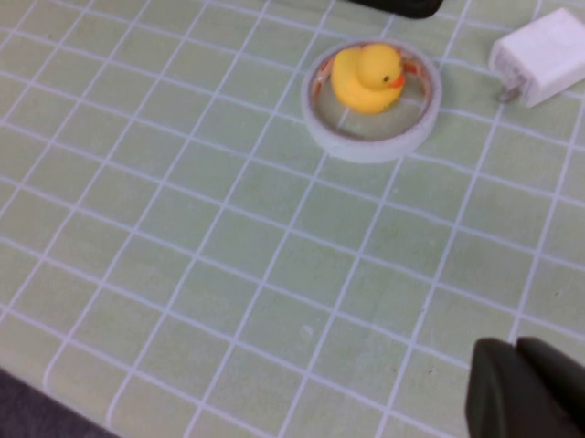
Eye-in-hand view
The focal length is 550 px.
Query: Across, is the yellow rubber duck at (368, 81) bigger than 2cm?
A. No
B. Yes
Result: B
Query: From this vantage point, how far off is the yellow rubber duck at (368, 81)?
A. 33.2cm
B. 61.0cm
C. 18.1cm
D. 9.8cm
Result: A
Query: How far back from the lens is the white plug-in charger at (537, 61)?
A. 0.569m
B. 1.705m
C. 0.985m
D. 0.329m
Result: D
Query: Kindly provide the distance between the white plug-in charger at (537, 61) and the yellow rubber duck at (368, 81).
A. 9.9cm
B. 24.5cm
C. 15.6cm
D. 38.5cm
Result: A
